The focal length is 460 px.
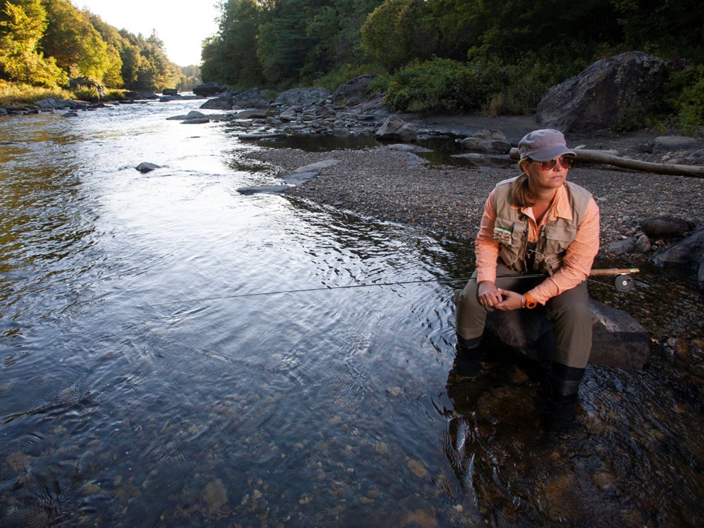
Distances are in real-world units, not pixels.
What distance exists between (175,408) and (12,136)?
22.3 m

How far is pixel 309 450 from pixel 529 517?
4.36ft

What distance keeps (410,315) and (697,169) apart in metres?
8.07

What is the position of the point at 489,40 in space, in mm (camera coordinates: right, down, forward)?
(6777, -11254, 24031)

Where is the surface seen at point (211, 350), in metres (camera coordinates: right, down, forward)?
(-1.29, 0.80, 4.11)

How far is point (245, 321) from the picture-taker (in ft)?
15.4

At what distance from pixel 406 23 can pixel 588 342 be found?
31233 millimetres

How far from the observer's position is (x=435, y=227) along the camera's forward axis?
760 cm

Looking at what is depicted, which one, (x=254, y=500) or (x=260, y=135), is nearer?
(x=254, y=500)

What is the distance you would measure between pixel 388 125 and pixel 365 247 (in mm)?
12957

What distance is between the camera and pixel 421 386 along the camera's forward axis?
149 inches

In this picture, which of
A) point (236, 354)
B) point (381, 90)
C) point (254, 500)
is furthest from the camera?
point (381, 90)

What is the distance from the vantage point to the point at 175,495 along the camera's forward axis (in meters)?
2.61

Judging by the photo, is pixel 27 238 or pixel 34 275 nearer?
pixel 34 275

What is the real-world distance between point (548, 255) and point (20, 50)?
2310 inches

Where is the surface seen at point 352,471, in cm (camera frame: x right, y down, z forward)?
(-1, 130, 291)

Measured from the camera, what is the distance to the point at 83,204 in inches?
355

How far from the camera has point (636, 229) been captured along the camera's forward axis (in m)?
7.10

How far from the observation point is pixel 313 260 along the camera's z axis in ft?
20.9

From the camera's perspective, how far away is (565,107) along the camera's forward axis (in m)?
16.4

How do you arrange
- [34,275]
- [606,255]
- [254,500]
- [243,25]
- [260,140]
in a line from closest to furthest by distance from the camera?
[254,500], [34,275], [606,255], [260,140], [243,25]

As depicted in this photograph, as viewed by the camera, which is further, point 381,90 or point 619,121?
point 381,90

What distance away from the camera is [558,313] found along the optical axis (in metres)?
3.37
